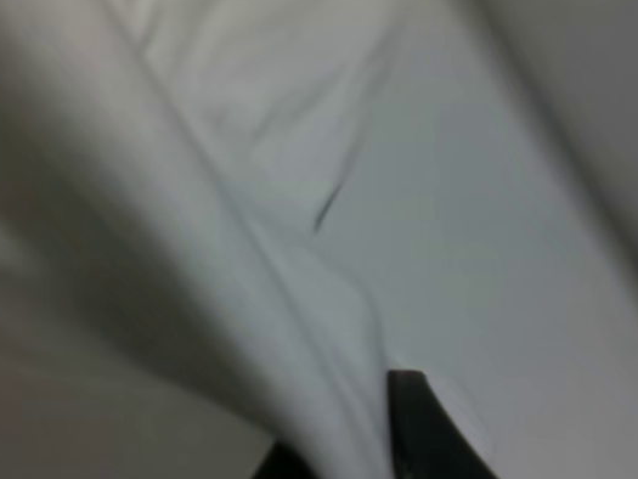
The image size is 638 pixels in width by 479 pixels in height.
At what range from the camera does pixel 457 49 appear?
1.500ft

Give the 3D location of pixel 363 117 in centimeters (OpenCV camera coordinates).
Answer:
(2.5, -6.8, 41.0)

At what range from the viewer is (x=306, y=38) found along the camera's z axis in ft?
1.313

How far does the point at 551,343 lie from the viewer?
18.02 inches

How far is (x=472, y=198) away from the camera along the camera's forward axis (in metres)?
0.446

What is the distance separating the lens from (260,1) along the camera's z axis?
0.389m

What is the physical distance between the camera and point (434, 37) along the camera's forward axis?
0.450 m

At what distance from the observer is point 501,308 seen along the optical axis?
0.440 m

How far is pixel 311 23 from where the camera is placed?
40.3cm

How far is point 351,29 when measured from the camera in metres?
0.415
